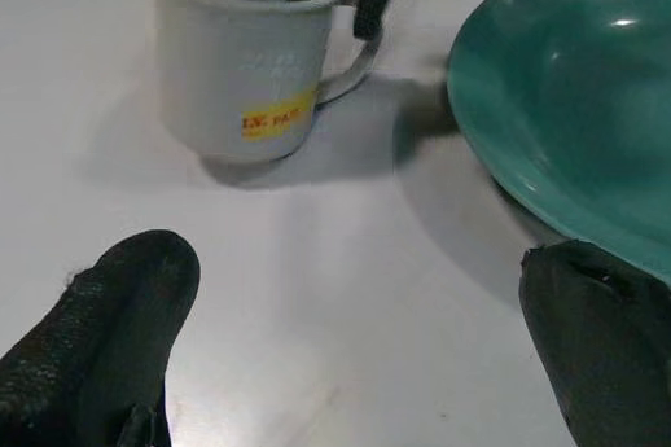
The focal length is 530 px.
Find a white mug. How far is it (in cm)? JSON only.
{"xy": [240, 47], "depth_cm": 21.2}
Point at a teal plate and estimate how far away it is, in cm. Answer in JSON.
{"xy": [588, 65], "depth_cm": 27.9}
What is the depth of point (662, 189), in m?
0.23
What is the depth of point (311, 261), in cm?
22.7
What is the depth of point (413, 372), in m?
0.19
